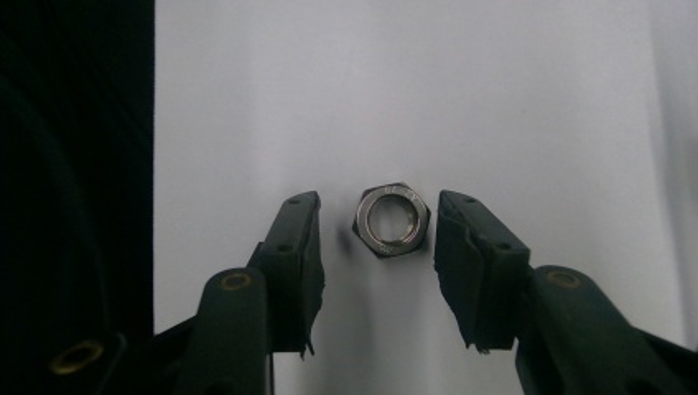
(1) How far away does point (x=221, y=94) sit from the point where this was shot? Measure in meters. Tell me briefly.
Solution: Depth: 0.120m.
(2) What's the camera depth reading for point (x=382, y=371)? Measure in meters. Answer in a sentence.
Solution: Point (x=382, y=371) sits about 0.113m away.
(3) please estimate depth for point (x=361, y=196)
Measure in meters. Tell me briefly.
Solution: Roughly 0.116m from the viewpoint.
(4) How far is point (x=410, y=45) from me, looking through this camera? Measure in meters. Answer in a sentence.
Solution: Its depth is about 0.121m.
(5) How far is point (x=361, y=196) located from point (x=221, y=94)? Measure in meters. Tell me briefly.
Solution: Best guess: 0.058m.
